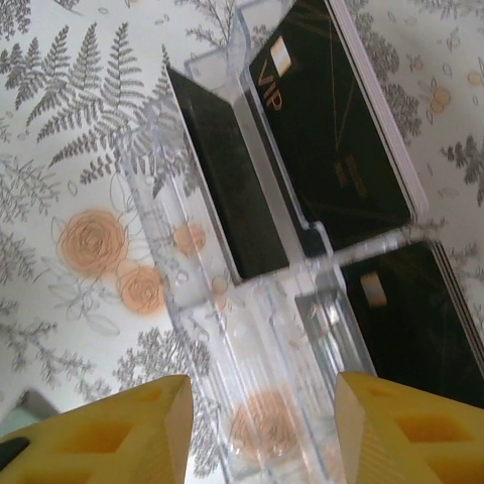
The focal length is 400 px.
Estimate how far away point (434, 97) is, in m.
0.24
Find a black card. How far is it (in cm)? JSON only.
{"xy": [338, 161], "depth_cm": 13.6}
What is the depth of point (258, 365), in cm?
22.5
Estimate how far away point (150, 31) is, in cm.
24.7
